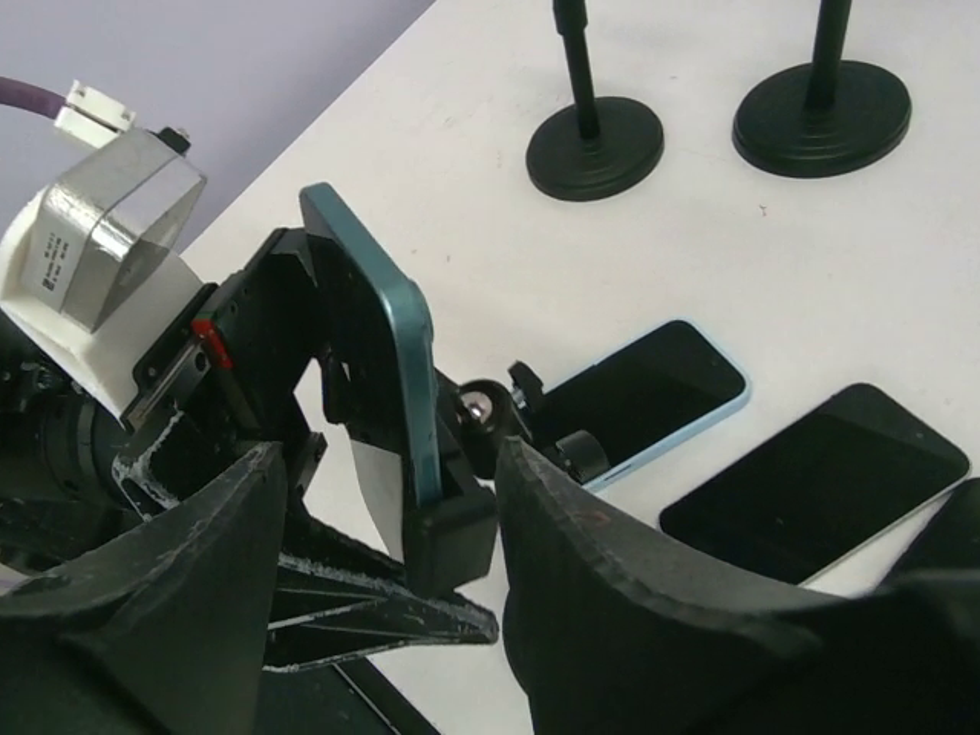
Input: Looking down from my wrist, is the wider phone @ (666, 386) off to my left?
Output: no
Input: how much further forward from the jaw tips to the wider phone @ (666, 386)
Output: 7.0 inches
